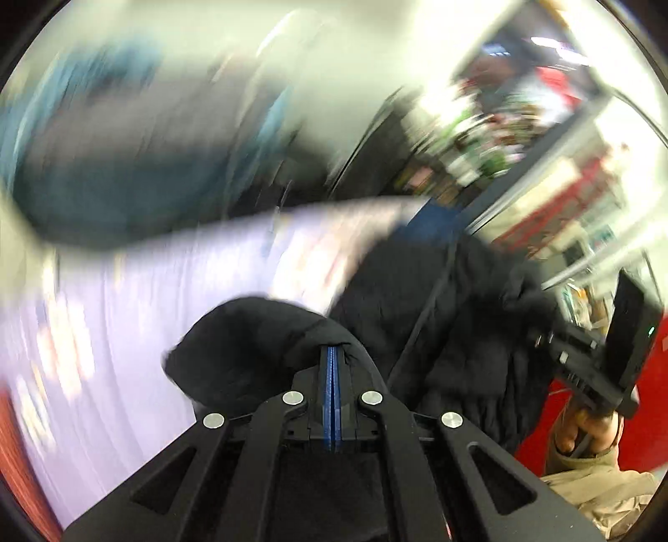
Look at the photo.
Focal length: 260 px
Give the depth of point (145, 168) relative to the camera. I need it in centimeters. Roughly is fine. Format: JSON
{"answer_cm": 61}
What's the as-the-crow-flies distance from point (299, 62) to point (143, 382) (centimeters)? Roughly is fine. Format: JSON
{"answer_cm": 142}
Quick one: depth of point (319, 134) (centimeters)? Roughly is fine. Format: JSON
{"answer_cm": 134}
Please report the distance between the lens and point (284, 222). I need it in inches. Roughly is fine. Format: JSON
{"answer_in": 24}
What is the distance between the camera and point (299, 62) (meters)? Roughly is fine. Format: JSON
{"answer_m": 0.93}
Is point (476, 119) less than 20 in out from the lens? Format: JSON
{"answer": false}
